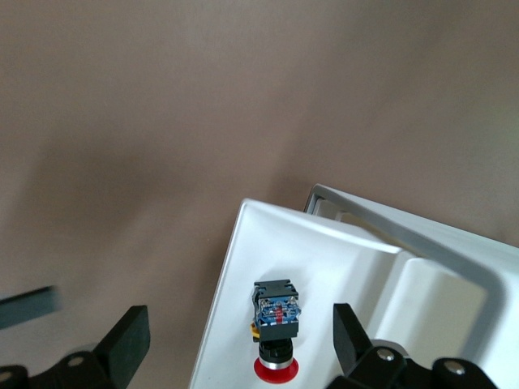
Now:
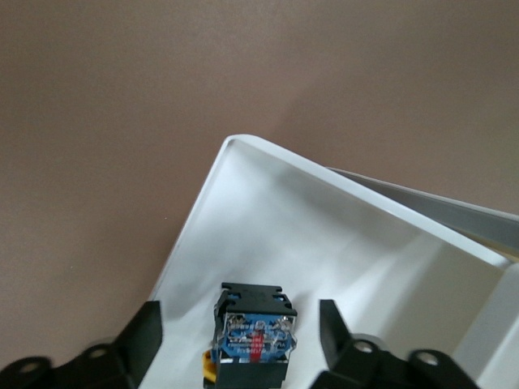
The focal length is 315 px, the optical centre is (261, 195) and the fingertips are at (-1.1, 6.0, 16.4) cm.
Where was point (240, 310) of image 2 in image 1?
[266, 297]
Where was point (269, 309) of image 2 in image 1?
[283, 294]
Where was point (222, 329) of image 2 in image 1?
[258, 308]
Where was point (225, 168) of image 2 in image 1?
[245, 219]
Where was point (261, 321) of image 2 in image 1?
[279, 301]
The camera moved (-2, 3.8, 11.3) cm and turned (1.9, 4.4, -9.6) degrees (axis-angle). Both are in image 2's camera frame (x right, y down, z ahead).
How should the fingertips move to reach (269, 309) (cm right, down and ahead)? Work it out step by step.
Match in image 1: (283, 294)
Lens distortion: small
Without the rotation = (283, 294) rotated by (-1.9, -4.4, 9.6) degrees = (241, 306)
Parallax in x = 241 − 269 = -28 px
Pixels from centre = 241 − 261 = -20 px
Depth = (focal length × move right − pixels from centre × move ahead) / parallax = (315 × (-2) − (-20) × 11.3) / (-28) = (-630 − (-226)) / (-28) = -404 / (-28) = 14.4 cm
Right of the camera = (x − centre x) × depth / focal length = (269 − 261) × 14.4 / 315 = 0.4 cm
Down from the camera = (y − centre y) × depth / focal length = (309 − 195) × 14.4 / 315 = 5.2 cm
Offset = (right, down, depth) − fingertips = (0.4, 5.2, 14.4) − (-1.1, 6.0, 16.4) = (1.5, -0.8, -2.0) cm
Between the fingers? yes
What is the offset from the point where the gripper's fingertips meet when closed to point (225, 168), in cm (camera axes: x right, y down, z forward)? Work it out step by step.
Match in image 1: (245, 219)
Lens distortion: small
Without the rotation = (245, 219) rotated by (-1.9, -4.4, 9.6) degrees = (216, 225)
Parallax in y = 225 − 168 = 57 px
Pixels from centre = 225 − 195 = 30 px
Depth = (focal length × move down − pixels from centre × move ahead) / parallax = (315 × 3.8 − 30 × 11.3) / 57 = (1197 − 339) / 57 = 858 / 57 = 15.1 cm
Right of the camera = (x − centre x) × depth / focal length = (225 − 261) × 15.1 / 315 = -1.7 cm
Down from the camera = (y − centre y) × depth / focal length = (168 − 195) × 15.1 / 315 = -1.3 cm
Offset = (right, down, depth) − fingertips = (-1.7, -1.3, 15.1) − (-1.1, 6.0, 16.4) = (-0.6, -7.3, -1.3) cm
Between the fingers? no
